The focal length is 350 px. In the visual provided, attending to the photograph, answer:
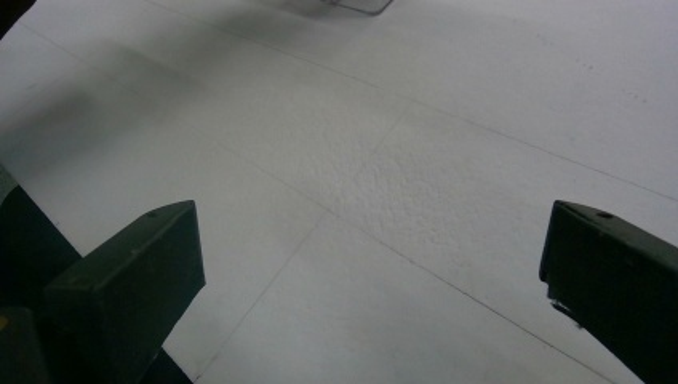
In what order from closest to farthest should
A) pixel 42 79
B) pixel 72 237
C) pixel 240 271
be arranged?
pixel 240 271 < pixel 72 237 < pixel 42 79

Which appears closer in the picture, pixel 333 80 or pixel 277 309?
pixel 277 309

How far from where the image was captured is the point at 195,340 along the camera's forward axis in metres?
0.178

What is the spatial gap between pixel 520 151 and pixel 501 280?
0.075m

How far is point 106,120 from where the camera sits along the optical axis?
0.279 m

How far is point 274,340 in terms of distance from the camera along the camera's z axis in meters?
0.170

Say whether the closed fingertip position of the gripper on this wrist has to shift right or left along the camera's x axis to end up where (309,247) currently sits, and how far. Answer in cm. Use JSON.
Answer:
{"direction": "left", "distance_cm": 2.5}

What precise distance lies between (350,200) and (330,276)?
4.4cm

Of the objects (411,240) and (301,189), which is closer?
(411,240)

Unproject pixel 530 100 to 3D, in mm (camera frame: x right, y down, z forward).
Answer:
(115, -55, 208)

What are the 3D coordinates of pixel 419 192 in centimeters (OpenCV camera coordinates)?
(4.5, 0.1, 19.2)

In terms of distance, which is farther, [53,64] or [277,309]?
[53,64]

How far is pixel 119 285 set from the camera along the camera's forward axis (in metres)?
0.061

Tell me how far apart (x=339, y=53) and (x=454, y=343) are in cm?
20.9

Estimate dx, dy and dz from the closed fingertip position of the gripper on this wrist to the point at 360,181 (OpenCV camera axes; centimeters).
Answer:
(0.4, -1.2, 9.1)

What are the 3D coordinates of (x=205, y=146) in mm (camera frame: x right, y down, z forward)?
(-93, -31, 243)

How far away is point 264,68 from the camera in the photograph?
10.68 inches

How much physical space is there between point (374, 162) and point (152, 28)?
0.277 meters

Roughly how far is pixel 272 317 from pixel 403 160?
112mm

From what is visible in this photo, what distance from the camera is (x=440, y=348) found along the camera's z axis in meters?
0.153

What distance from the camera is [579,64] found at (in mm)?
213

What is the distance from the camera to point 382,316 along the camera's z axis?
6.50 inches

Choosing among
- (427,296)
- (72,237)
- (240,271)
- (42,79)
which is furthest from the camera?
(42,79)

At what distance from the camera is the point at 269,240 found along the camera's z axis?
0.197m

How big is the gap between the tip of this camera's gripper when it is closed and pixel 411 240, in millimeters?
76

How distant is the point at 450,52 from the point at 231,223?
0.609 ft

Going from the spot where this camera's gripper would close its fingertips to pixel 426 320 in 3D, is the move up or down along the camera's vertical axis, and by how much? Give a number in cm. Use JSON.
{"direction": "down", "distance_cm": 5.3}
